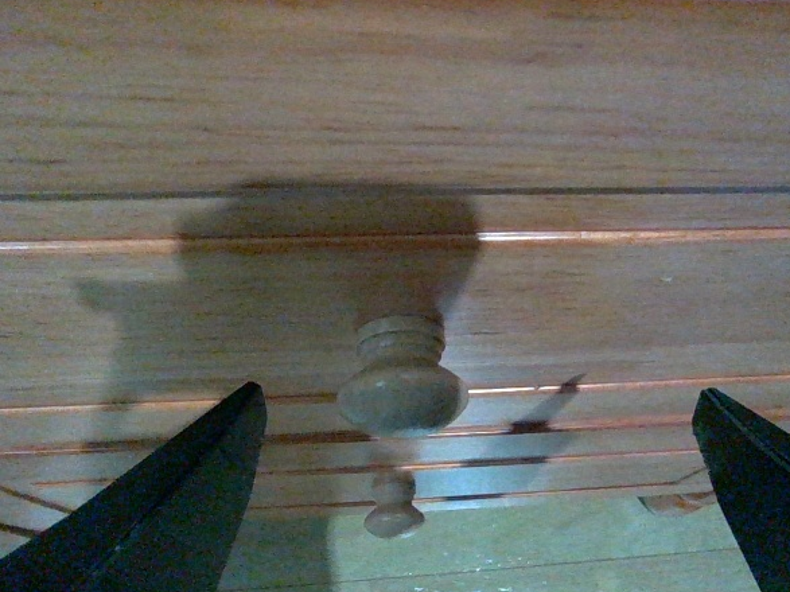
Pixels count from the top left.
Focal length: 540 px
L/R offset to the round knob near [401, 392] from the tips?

1.4 cm left

